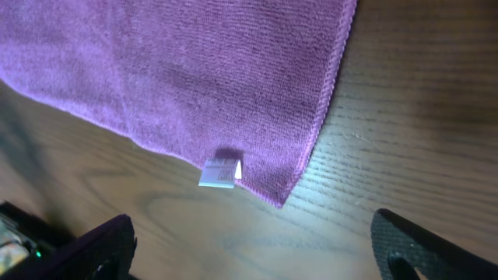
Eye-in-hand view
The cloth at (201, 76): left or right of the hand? left
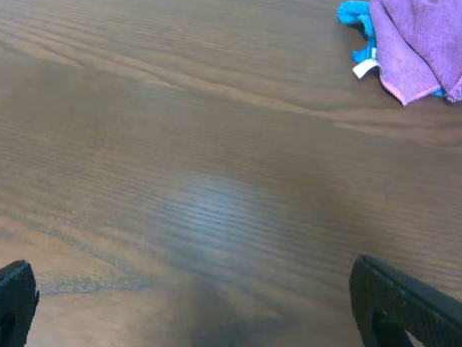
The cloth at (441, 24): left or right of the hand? right
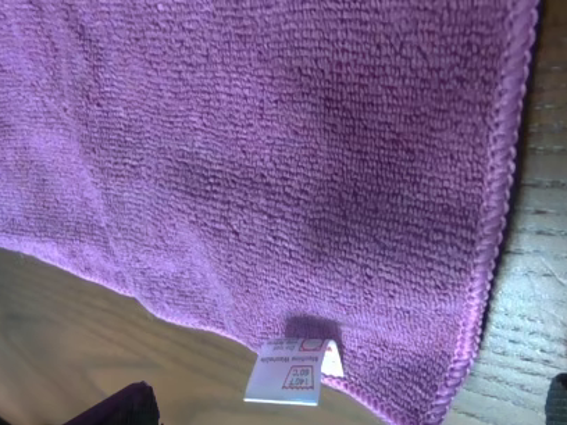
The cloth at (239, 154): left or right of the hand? left
